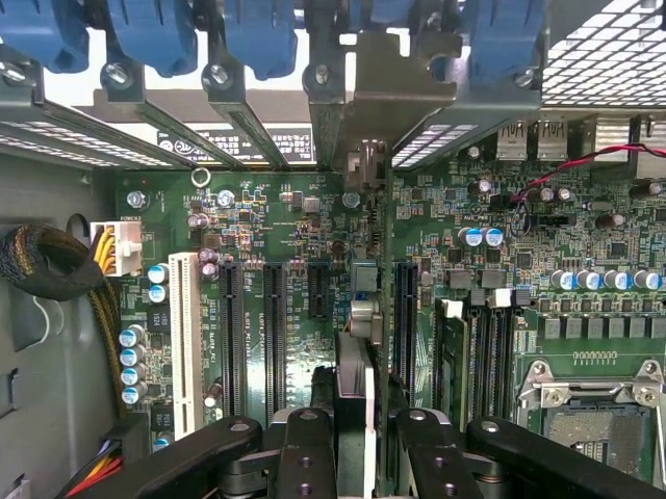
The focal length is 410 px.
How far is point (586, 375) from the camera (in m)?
0.200
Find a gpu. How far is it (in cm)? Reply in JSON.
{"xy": [356, 405], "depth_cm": 11.4}
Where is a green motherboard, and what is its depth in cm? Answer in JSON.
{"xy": [281, 224], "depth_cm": 19.2}
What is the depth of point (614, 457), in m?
0.203
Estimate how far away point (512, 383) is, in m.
0.198
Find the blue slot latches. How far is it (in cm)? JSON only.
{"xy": [260, 36], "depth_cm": 7.0}
